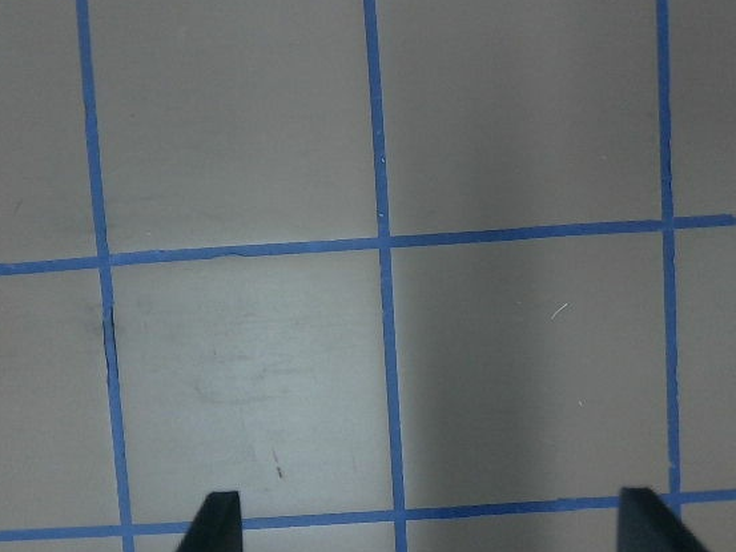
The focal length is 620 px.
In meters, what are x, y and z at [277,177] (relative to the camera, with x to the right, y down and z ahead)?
(-0.077, -0.084, 0.524)

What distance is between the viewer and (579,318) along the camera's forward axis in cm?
52.3

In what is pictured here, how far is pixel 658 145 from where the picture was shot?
1.686 ft

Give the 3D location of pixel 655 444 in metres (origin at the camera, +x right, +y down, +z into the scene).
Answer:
(0.249, 0.146, 0.527)

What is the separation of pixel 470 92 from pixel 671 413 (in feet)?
1.065

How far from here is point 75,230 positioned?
0.531m

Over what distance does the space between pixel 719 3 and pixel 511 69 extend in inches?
7.13

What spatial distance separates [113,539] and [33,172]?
0.327 meters

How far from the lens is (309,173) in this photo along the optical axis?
0.523 metres

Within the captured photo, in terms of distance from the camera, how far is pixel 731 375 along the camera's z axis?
0.522 meters

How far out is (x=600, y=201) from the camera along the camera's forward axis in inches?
20.38

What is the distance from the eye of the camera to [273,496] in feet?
1.769

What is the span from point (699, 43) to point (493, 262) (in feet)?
0.822

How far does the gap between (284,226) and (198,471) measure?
0.227 metres

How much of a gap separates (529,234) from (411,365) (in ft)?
0.491

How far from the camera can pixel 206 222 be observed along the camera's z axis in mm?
528

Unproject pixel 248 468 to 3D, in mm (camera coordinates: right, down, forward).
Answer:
(-104, 169, 538)

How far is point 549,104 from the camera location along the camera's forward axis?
1.688 ft
